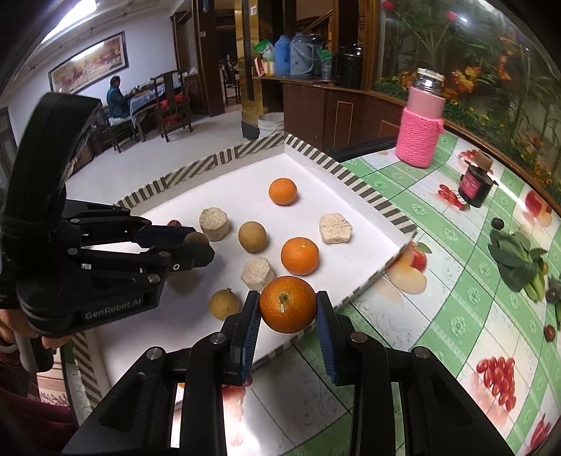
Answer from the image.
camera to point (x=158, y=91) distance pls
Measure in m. Point (x=158, y=91) sits about 2.149 meters away.
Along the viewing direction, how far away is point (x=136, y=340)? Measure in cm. Its depth is about 14.0 centimeters.
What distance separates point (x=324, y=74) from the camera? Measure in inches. I'd estimate 44.8 inches.
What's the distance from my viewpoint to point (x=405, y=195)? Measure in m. About 0.273 meters from the camera.
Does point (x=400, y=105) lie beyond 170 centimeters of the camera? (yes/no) no
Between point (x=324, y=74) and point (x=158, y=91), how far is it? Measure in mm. Somewhere around 2561 millimeters.
